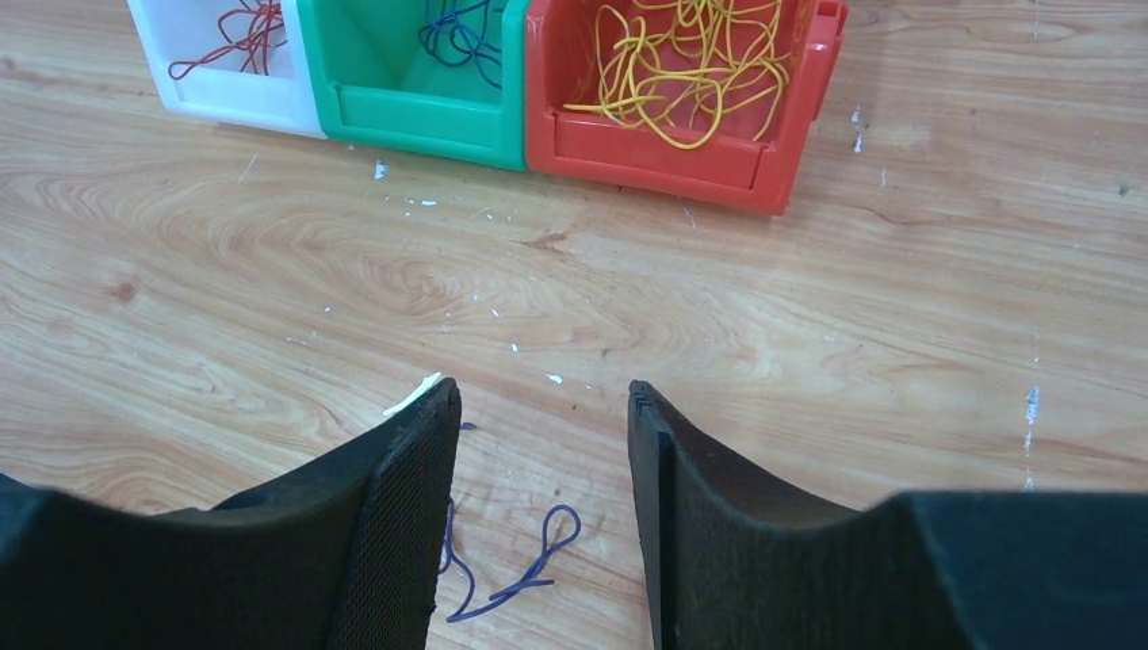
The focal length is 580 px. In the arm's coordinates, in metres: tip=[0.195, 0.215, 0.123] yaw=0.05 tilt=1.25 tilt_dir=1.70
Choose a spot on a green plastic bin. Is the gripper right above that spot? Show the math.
Green plastic bin: at (400, 102)
Spot straight below the gripper: (614, 461)
Offset right in the picture ≈ -0.095 m
Offset up in the picture ≈ 0.170 m
Picture right, in the arm's axes = (cos(yaw), sin(yaw)) = (cos(0.05), sin(0.05)) = (0.999, 0.050)
Picture up, in the arm's axes = (-sin(yaw), cos(yaw)) = (-0.050, 0.999)
Move = offset right × picture right + offset up × picture up = -0.095 × (0.999, 0.050) + 0.170 × (-0.050, 0.999) = (-0.103, 0.165) m
Goal = tip + move = (0.195, 0.215) + (-0.103, 0.165) = (0.092, 0.380) m
Distance to move = √((-0.103)² + 0.165²) = 0.195 m
Lined up (within 0.02 m)? 0.195 ≥ 0.02, so no
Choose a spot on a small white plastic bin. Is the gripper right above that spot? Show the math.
Small white plastic bin: at (229, 95)
Spot straight below the gripper: (614, 461)
Offset right in the picture ≈ -0.205 m
Offset up in the picture ≈ 0.200 m
Picture right, in the arm's axes = (cos(yaw), sin(yaw)) = (cos(0.05), sin(0.05)) = (0.999, 0.050)
Picture up, in the arm's axes = (-sin(yaw), cos(yaw)) = (-0.050, 0.999)
Move = offset right × picture right + offset up × picture up = -0.205 × (0.999, 0.050) + 0.200 × (-0.050, 0.999) = (-0.215, 0.190) m
Goal = tip + move = (0.195, 0.215) + (-0.215, 0.190) = (-0.020, 0.405) m
Distance to move = √((-0.215)² + 0.190²) = 0.287 m
Lined up (within 0.02 m)? 0.287 ≥ 0.02, so no
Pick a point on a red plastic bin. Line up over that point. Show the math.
Red plastic bin: at (735, 172)
Spot straight below the gripper: (614, 461)
Offset right in the picture ≈ 0.061 m
Offset up in the picture ≈ 0.111 m
Picture right, in the arm's axes = (cos(yaw), sin(yaw)) = (cos(0.05), sin(0.05)) = (0.999, 0.050)
Picture up, in the arm's axes = (-sin(yaw), cos(yaw)) = (-0.050, 0.999)
Move = offset right × picture right + offset up × picture up = 0.061 × (0.999, 0.050) + 0.111 × (-0.050, 0.999) = (0.055, 0.114) m
Goal = tip + move = (0.195, 0.215) + (0.055, 0.114) = (0.250, 0.329) m
Distance to move = √(0.055² + 0.114²) = 0.127 m
Already lined up (within 0.02 m)? 0.127 ≥ 0.02, so no
